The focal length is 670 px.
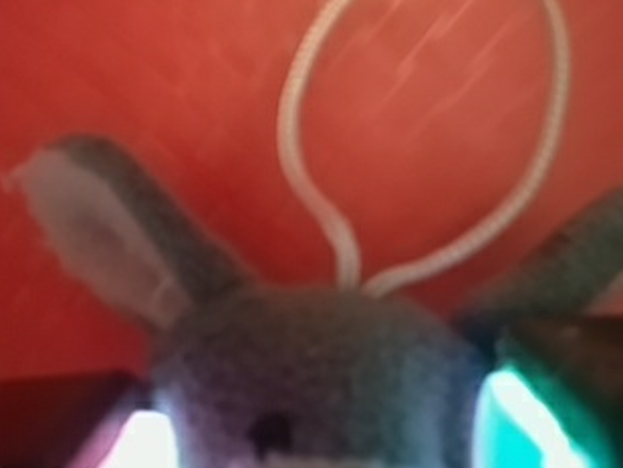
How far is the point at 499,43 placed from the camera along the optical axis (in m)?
0.116

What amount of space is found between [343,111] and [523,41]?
0.035 m

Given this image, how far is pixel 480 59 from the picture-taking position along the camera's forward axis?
117mm

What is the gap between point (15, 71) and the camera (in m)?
0.119

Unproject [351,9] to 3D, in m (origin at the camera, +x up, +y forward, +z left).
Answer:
(0.040, 0.116, -0.007)

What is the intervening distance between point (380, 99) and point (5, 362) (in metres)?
0.088

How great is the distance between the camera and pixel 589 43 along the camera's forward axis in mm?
115

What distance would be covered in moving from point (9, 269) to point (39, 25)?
1.81 inches

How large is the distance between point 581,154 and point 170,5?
79mm

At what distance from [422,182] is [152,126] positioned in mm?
50

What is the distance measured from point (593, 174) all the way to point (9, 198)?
0.108 meters

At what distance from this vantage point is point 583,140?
119mm

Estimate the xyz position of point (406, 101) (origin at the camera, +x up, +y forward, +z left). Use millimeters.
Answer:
(24, 119, -17)

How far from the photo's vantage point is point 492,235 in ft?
0.402

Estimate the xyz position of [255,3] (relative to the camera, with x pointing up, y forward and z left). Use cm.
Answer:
(4.1, 11.6, 1.0)

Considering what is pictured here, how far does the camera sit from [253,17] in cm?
11.6

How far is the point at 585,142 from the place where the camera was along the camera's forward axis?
11.9 cm

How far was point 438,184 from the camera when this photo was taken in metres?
0.122
